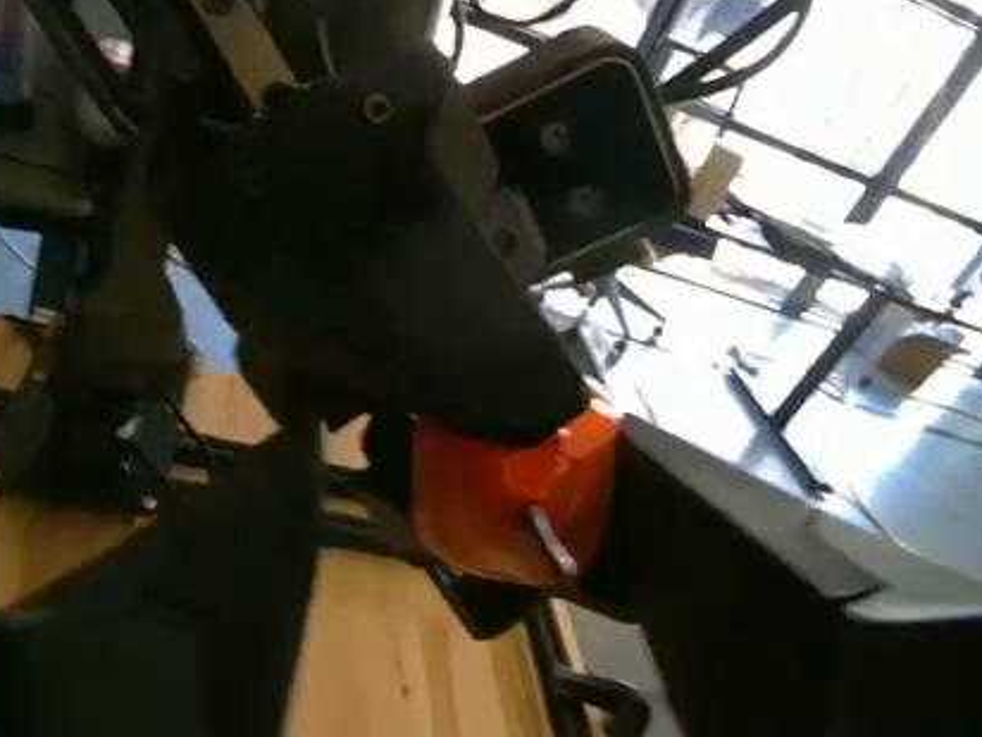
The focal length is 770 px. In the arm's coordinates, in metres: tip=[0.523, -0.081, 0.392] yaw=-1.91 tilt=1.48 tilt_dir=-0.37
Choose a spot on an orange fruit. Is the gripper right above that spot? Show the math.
Orange fruit: pixel (518, 492)
Spot straight below the gripper: (475, 439)
Gap right in the picture ≈ 0.004 m
Gap up in the picture ≈ -0.011 m
Picture right, in the arm's axes = (cos(yaw), sin(yaw)) = (cos(-1.91), sin(-1.91)) = (-0.333, -0.943)
Picture up, in the arm's axes = (-sin(yaw), cos(yaw)) = (0.943, -0.333)
Move = gap right × picture right + gap up × picture up = 0.004 × (-0.333, -0.943) + (-0.011) × (0.943, -0.333) = (-0.012, 0.000) m
Target = tip + move = (0.523, -0.081) + (-0.012, 0.000) = (0.511, -0.081) m
Distance to move = √((-0.012)² + 0.000²) = 0.012 m
Lined up (within 0.02 m)? 0.012 < 0.02, so yes
